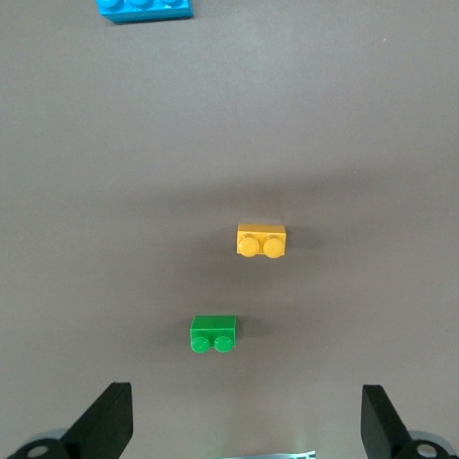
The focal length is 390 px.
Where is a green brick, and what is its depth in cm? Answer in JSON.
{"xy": [215, 334], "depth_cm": 54.6}
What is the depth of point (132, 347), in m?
0.590
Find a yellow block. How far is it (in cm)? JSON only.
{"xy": [262, 241], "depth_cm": 50.2}
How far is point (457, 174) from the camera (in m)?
0.528
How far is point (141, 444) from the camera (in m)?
0.654
